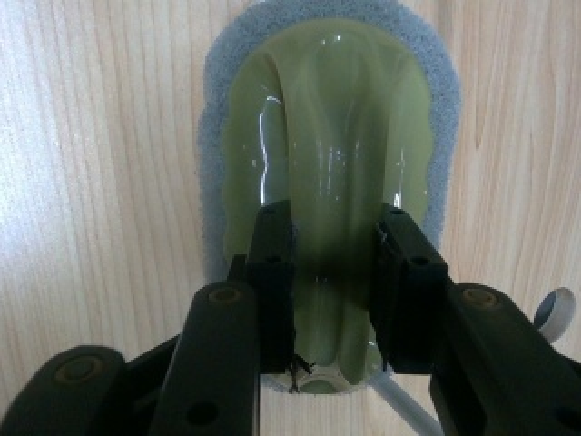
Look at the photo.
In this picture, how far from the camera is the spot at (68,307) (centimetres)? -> 17.7 centimetres or so.
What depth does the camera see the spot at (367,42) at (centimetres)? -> Somewhere near 9.1 centimetres.
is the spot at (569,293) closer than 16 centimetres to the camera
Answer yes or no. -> no
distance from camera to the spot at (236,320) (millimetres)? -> Roughly 65 millimetres from the viewpoint.
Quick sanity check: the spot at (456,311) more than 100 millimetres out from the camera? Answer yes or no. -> no
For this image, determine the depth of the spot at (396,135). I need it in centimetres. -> I'd say 10.2 centimetres.
